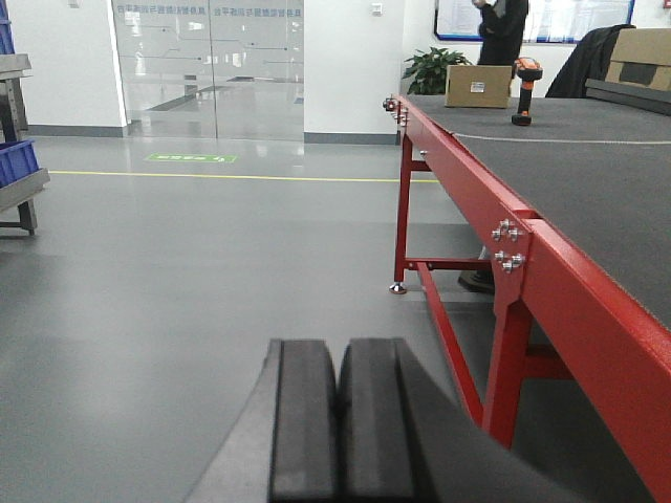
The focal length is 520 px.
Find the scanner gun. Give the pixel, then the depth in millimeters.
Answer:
(524, 91), 1512 millimeters

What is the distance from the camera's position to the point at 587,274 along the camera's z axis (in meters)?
0.549

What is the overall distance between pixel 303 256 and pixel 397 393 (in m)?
2.451

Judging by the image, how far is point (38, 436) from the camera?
4.498ft

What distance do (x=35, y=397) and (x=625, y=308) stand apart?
62.40 inches

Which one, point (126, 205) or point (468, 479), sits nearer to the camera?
point (468, 479)

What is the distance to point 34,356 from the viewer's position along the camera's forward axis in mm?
1703

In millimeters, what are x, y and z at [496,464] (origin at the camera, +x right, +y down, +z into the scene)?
(25, 35, 79)

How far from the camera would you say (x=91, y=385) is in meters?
1.577

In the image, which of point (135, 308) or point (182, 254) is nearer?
point (135, 308)

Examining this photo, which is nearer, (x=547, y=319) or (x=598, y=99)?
(x=547, y=319)

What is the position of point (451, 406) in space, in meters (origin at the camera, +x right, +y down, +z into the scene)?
(0.022, 0.031, 0.095)

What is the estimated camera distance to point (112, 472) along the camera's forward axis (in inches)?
49.81

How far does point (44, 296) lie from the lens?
6.890 ft

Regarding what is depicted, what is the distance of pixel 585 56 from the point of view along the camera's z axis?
9.085ft

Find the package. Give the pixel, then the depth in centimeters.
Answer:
[479, 86], 193.4 centimeters

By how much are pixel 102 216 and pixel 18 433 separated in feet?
6.121

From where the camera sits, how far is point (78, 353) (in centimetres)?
172.9

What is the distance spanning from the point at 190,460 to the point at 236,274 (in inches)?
43.45
